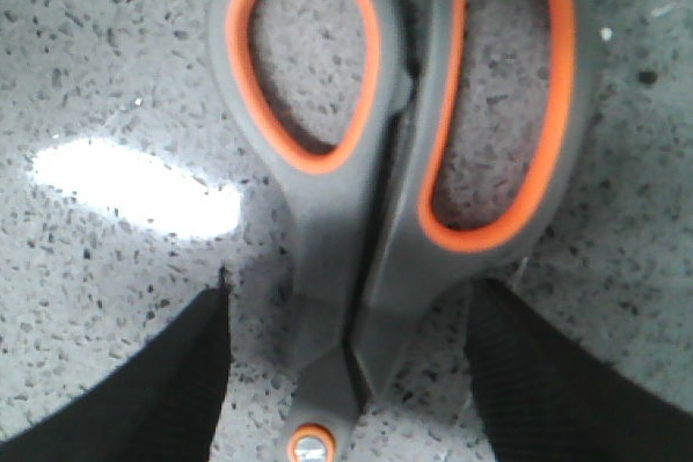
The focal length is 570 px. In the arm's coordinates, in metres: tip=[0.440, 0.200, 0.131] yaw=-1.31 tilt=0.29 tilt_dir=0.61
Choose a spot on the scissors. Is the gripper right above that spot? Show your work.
Scissors: at (364, 293)
Going straight down, the gripper lands at: (357, 319)
Error right in the picture ~ 0.002 m
Error up in the picture ~ 0.006 m
Picture right, in the arm's axes = (cos(yaw), sin(yaw)) = (cos(-1.31), sin(-1.31)) = (0.258, -0.966)
Picture up, in the arm's axes = (-sin(yaw), cos(yaw)) = (0.966, 0.258)
Move = error right * picture right + error up * picture up = 0.002 * (0.258, -0.966) + 0.006 * (0.966, 0.258) = (0.006, 0.000) m
Goal = tip + move = (0.440, 0.200) + (0.006, 0.000) = (0.446, 0.200) m
Length of the move = sqrt(0.006**2 + 0.000**2) = 0.006 m
Lined up (within 0.02 m)? 0.006 < 0.02, so yes
